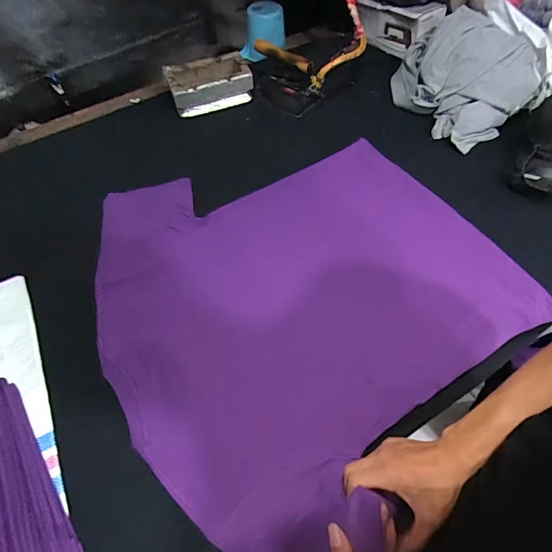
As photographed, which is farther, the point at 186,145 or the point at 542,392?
the point at 186,145

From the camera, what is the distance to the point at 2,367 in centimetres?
62.0

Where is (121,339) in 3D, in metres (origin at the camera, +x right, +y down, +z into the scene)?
(-0.265, 0.109, 0.622)

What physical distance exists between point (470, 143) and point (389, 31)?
0.428 meters

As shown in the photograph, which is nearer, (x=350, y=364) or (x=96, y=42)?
(x=350, y=364)

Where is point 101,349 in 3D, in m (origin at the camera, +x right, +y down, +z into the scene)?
(-0.295, 0.123, 0.613)

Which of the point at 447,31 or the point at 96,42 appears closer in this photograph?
the point at 447,31

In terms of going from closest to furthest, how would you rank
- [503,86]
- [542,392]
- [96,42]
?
[542,392] < [503,86] < [96,42]

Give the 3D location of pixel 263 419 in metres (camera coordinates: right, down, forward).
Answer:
(-0.021, 0.230, 0.582)

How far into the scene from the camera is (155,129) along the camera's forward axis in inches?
39.09

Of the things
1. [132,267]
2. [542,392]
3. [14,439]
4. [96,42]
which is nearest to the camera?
[542,392]

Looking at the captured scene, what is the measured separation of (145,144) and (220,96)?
25.0 cm

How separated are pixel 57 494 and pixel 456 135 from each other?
104.5 cm

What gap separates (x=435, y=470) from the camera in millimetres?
419

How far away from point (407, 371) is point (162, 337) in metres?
0.427

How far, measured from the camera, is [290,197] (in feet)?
2.565

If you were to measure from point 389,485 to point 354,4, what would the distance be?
112.3cm

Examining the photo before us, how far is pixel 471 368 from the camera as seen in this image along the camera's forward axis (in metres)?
0.611

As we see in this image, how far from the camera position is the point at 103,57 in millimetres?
1178

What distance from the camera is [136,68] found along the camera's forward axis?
4.184ft

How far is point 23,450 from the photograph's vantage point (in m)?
0.522

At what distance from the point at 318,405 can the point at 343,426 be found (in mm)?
50

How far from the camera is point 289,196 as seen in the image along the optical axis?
2.568 ft
